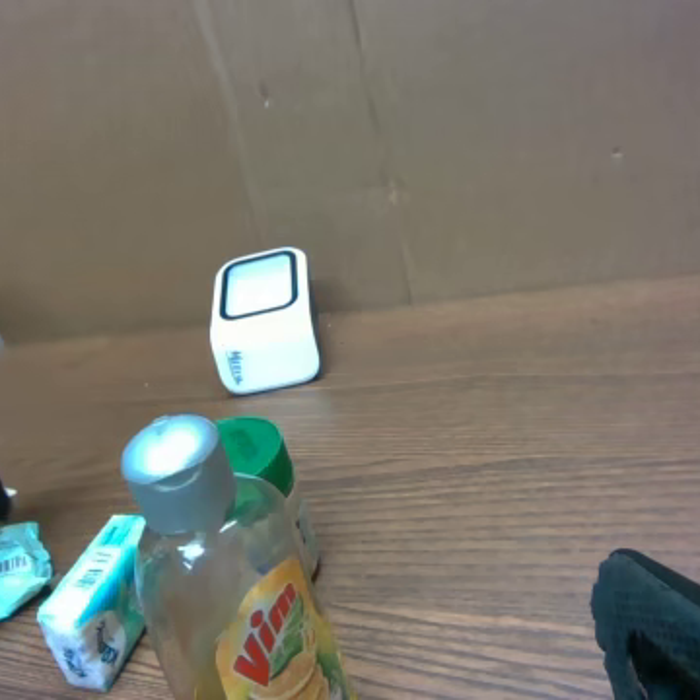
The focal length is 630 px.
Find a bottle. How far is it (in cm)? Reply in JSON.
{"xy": [242, 634], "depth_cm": 19.7}
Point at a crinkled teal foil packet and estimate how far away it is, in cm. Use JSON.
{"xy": [8, 566], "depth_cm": 38.4}
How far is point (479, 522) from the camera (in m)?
0.349
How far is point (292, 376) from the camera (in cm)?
54.1
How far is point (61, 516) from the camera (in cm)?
46.1
